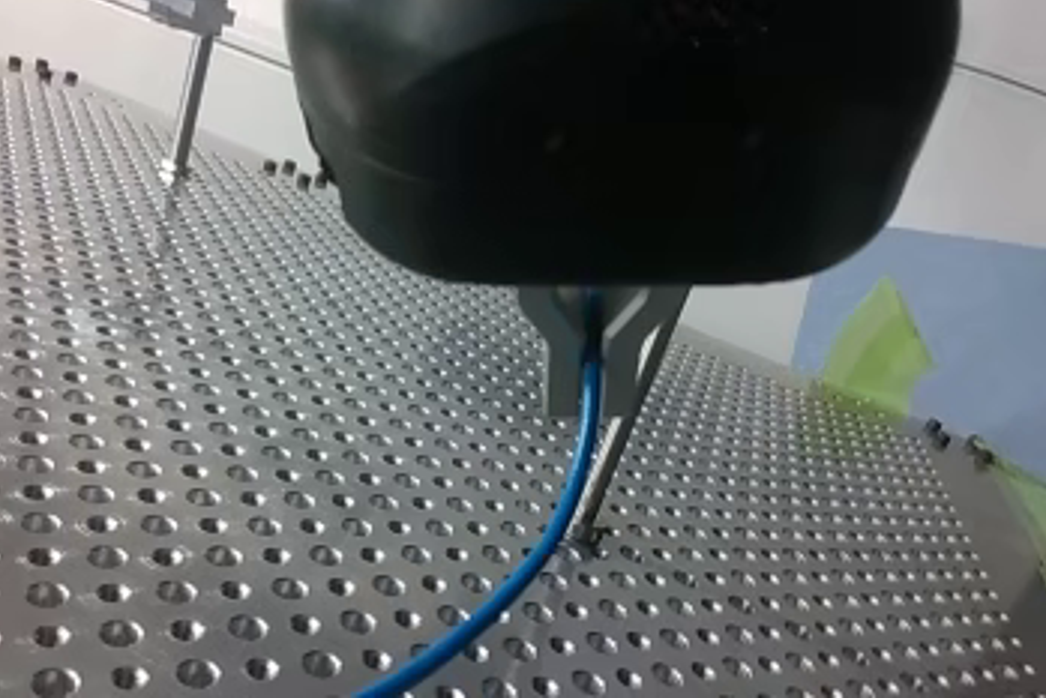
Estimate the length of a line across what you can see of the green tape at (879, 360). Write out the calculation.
Actual size ≈ 6.8 cm
Opposite edges: (844, 326), (927, 368)
Size in pixels = √((927 − 844)² + (368 − 326)²) = 93 px
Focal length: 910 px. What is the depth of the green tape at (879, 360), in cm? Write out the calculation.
Distance from the camera = focal length × actual size ÷ size in pixels = 910 × 6.8 ÷ 93 = 66.5 cm
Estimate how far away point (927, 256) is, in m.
1.05
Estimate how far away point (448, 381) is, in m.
0.41
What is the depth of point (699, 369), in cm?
58.2
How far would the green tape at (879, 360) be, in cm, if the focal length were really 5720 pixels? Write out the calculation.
Distance from the camera = focal length × actual size ÷ size in pixels = 5720 × 6.8 ÷ 93 = 418.2 cm
